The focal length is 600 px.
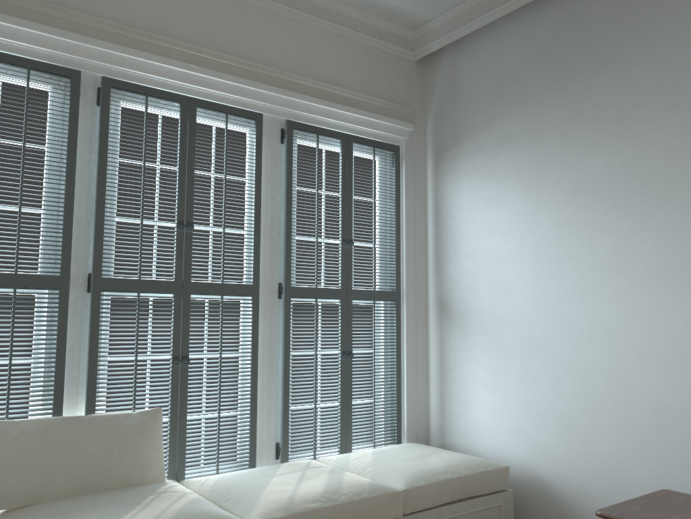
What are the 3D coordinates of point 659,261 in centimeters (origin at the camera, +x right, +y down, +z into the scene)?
(145, 1, 277)

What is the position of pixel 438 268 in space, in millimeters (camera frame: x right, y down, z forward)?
(613, 60, 3925)

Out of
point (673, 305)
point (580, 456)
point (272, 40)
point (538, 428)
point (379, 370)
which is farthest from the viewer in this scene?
point (379, 370)

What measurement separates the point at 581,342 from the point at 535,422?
526 millimetres

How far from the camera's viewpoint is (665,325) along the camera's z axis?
2.73m

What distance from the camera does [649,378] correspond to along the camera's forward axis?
277cm

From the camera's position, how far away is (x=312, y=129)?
3551mm

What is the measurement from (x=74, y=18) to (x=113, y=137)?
22.4 inches

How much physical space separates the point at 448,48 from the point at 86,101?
2.32m

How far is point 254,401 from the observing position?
3179 mm

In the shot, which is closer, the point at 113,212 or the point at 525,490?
the point at 113,212

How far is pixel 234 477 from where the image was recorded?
2.84 meters

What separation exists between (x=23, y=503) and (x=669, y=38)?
11.4ft

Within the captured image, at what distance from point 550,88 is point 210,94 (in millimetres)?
1864

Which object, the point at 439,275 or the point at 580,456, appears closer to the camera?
the point at 580,456

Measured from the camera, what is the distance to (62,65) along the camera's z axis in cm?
279

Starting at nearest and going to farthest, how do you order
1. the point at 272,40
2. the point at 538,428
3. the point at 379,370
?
the point at 538,428 → the point at 272,40 → the point at 379,370

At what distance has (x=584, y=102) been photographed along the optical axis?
314cm

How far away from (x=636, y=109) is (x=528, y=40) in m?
0.85

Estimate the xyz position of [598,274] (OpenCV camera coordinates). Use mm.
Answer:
(1272, 76, 3013)

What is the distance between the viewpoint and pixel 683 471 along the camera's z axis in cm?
262

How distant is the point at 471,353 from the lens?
365 centimetres

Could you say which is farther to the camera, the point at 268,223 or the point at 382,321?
the point at 382,321
